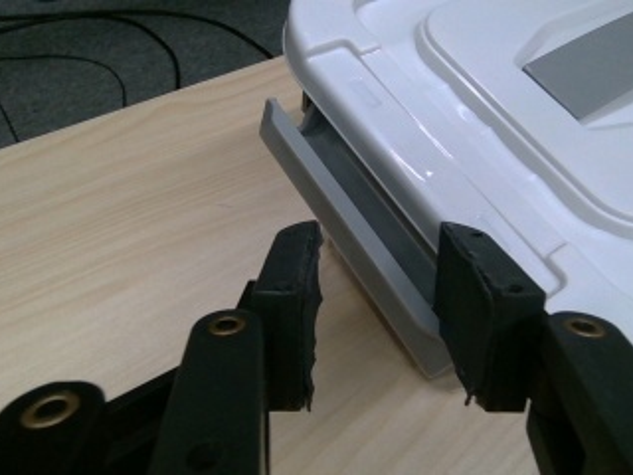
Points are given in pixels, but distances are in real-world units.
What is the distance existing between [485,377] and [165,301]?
0.182 meters

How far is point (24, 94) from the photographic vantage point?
1110 mm

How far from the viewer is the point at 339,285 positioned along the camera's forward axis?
235 mm

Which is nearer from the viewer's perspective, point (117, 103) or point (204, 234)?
point (204, 234)

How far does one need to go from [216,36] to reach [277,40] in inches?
7.08

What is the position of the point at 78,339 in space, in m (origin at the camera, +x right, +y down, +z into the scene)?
(-0.114, 0.049, 0.211)

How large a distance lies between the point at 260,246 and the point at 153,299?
6.1 centimetres

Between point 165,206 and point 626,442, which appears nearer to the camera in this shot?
point 626,442

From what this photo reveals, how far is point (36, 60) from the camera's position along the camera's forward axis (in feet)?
3.840

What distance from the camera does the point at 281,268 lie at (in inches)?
3.38

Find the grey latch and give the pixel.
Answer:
(359, 222)

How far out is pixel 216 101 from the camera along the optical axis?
0.965ft

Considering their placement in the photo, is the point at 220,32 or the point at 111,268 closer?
the point at 111,268

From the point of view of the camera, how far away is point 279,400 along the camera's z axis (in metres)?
0.081

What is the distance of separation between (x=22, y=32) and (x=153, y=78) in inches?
15.19

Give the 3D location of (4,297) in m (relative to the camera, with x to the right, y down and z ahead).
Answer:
(-0.152, 0.030, 0.218)

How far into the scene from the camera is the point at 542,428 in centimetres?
6.9

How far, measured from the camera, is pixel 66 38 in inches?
48.00
